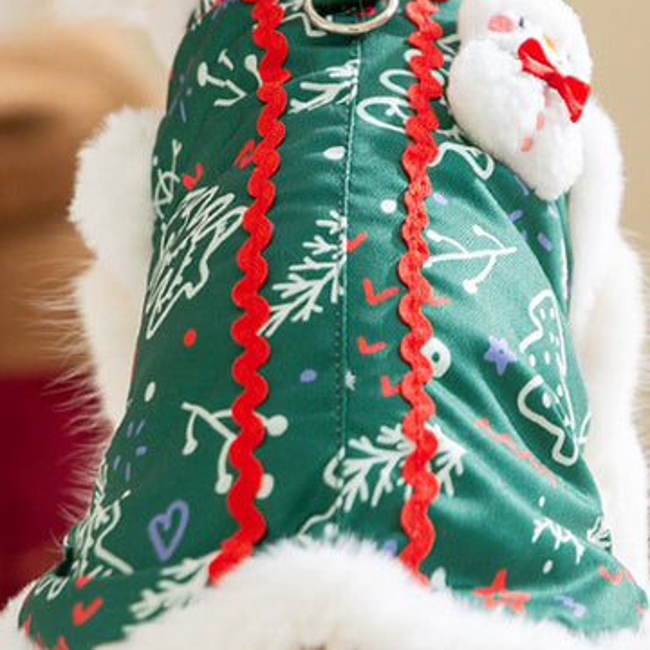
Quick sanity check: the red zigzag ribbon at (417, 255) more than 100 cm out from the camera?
no

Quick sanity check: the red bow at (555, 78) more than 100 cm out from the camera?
no

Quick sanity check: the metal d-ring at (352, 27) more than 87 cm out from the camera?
no

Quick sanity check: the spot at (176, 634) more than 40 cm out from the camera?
yes

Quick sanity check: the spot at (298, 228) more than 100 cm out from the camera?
no

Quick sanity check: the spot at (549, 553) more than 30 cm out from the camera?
yes

